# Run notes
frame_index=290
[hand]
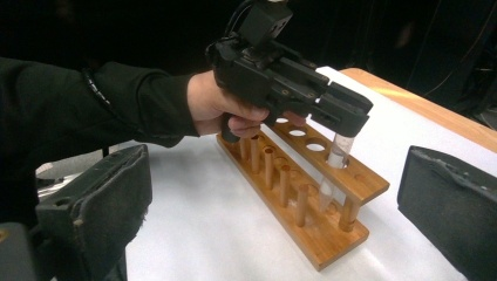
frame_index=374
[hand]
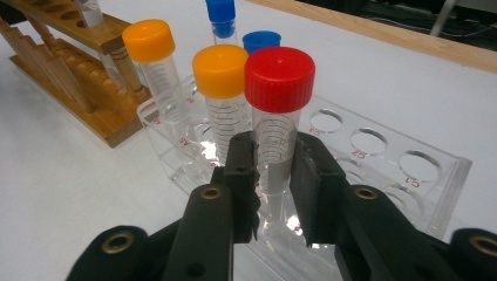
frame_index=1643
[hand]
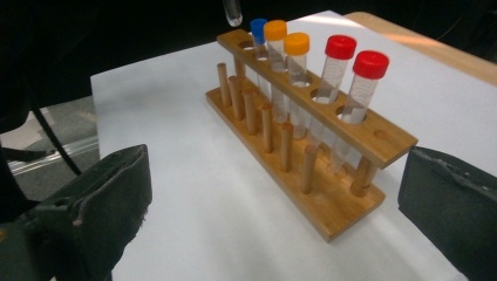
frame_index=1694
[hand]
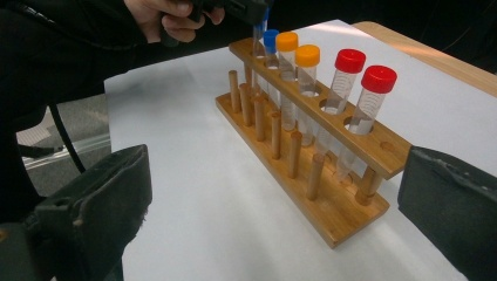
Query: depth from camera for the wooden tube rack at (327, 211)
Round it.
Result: 23 cm
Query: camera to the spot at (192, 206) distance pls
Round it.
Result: 26 cm
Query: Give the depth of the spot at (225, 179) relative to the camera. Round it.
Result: 28 cm
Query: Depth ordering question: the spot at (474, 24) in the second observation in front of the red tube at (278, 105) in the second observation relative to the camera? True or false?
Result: false
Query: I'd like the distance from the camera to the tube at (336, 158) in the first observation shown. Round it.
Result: 23 cm
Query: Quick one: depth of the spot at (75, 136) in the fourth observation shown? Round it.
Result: 131 cm
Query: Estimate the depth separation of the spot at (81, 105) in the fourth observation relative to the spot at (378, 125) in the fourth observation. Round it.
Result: 128 cm
